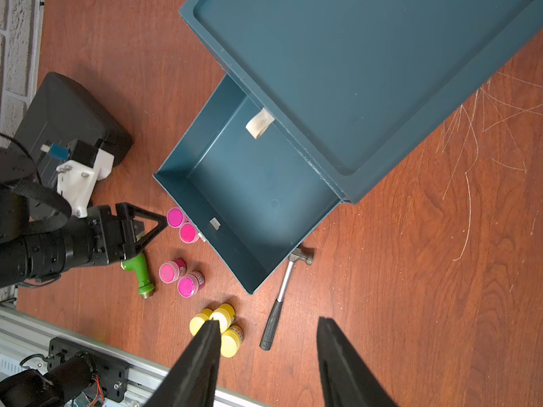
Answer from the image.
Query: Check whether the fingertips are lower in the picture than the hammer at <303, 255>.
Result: Yes.
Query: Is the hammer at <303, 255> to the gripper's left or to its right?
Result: Right for the hammer at <303, 255>.
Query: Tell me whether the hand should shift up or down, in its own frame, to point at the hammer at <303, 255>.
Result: It's down in the gripper's frame.
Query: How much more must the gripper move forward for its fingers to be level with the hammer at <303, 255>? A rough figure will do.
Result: I'd say 22 cm.
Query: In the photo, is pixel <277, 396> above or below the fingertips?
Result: Pixel <277, 396> appears below the fingertips in the photo.
